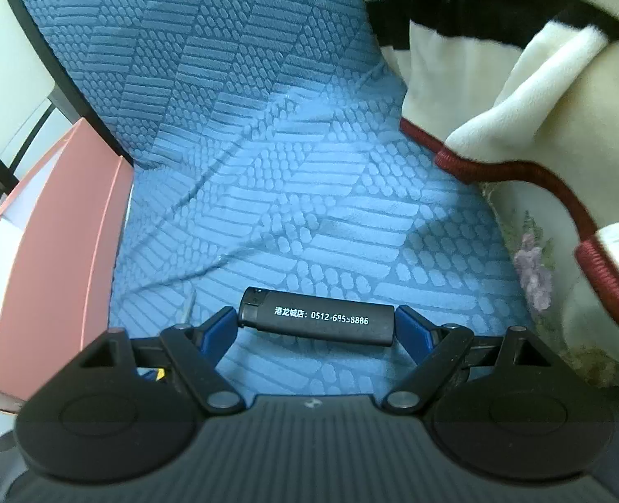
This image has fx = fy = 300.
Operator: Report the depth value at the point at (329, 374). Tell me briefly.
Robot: 6.8in, roughly.
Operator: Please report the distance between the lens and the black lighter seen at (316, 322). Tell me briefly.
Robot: Roughly 5.2in.
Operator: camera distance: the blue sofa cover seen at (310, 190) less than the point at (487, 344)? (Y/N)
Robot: N
